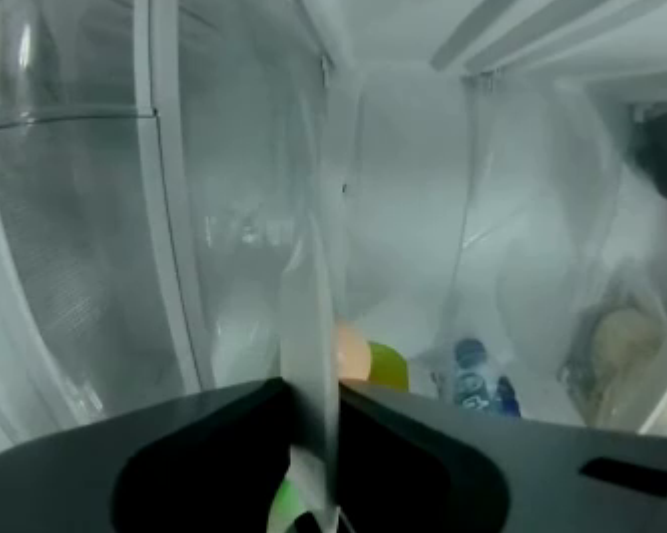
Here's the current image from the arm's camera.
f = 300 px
In terms of distance from the camera, does the spot at pixel (x=347, y=39) exceed the spot at pixel (x=447, y=353)? No
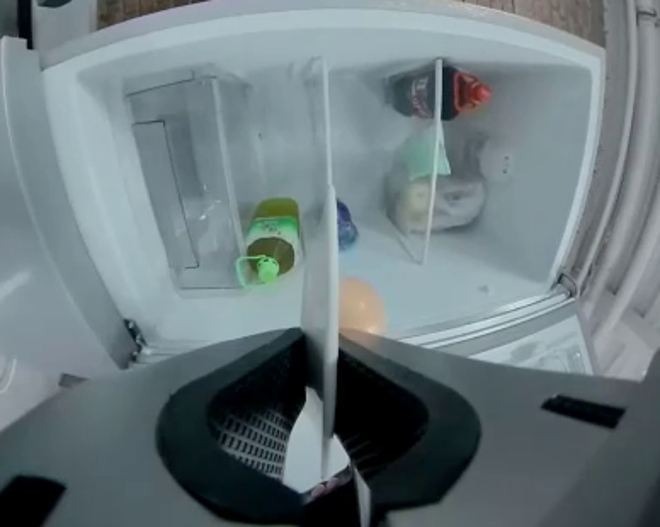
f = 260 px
In terms of distance from the camera, does the spot at pixel (x=451, y=325) exceed the spot at pixel (x=213, y=63)? Yes
